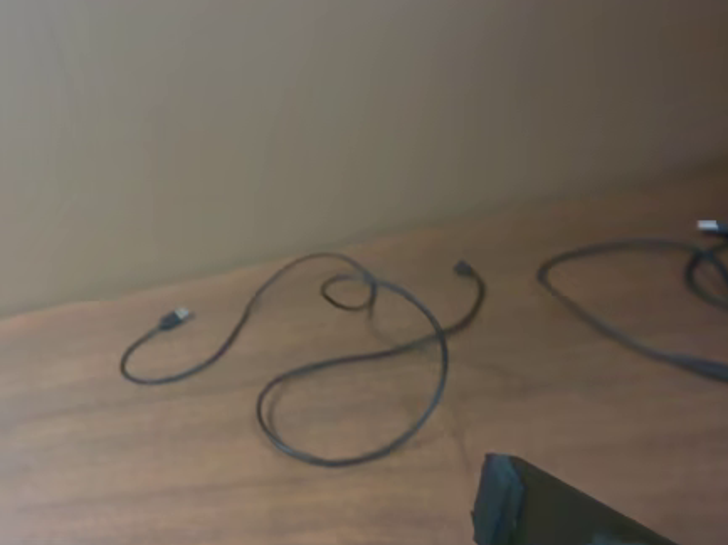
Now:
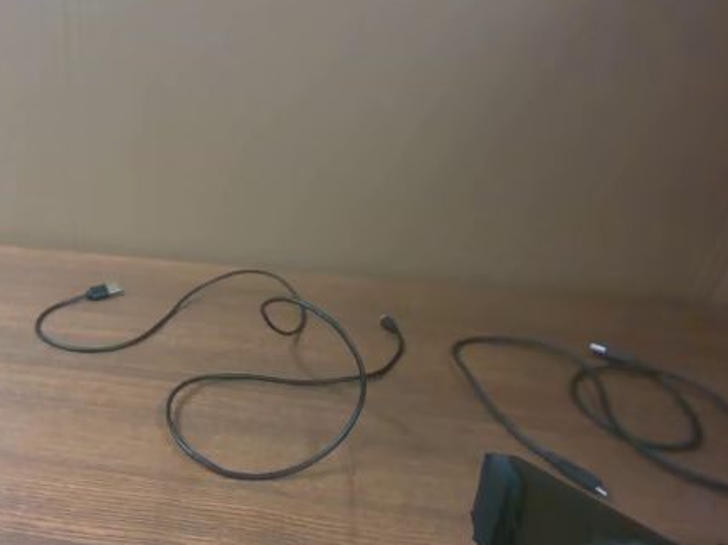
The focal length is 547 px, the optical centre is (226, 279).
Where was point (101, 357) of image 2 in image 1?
[187, 382]
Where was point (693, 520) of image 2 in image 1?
out of view
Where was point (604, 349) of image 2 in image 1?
[715, 225]
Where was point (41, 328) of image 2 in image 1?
[126, 370]
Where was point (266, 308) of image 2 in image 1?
[327, 291]
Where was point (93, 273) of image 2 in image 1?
[162, 305]
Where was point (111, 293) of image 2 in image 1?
[182, 318]
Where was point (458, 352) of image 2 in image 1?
[545, 276]
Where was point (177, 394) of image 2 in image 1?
[265, 398]
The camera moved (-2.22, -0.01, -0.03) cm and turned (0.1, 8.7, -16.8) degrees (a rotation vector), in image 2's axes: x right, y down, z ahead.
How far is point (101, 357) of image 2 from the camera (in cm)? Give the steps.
Match in image 1: (187, 382)
Lens distortion: small
With the camera's turn undone = (187, 382) rotated by (-0.1, -8.7, 16.8) degrees = (74, 357)
Parallax in x = 74 − 101 = -27 px
Pixels from centre = 74 − 226 = -152 px
Depth = (focal length × move right − pixels from centre × move ahead) ÷ parallax = (547 × (-2.22) − (-152) × (-0.03)) ÷ (-27) = (-1214.34 − 4.56) ÷ (-27) = -1218.9 ÷ (-27) = 45.1 cm
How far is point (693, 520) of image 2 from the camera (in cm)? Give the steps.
Match in image 1: out of view, so can't triangulate
Depth ≈ 32.9 cm
